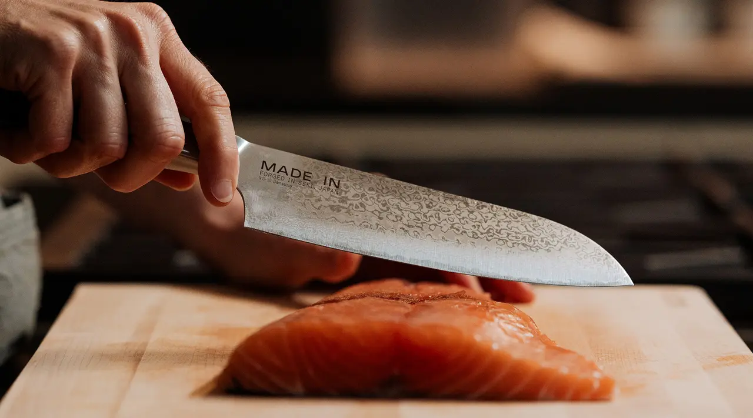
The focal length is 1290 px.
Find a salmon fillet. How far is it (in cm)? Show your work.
Position in the image: (413, 348)
Edges: (241, 345), (612, 378)
Size in pixels = sqrt((612 - 241)^2 + (378 - 345)^2) = 372 px
Actual size: about 15.7 cm
Distance from the camera = focal length * actual size / size in pixels = 1290 * 15.7 / 372 = 54.4 cm
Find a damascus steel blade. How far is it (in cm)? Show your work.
Position in the image: (413, 222)
Edges: (241, 183), (629, 279)
Size in pixels = sqrt((629 - 241)^2 + (279 - 183)^2) = 400 px
Actual size: about 18.2 cm
Distance from the camera = focal length * actual size / size in pixels = 1290 * 18.2 / 400 = 58.7 cm
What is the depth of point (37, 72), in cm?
52.6
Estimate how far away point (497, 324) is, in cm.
55.9
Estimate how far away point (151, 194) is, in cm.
71.9
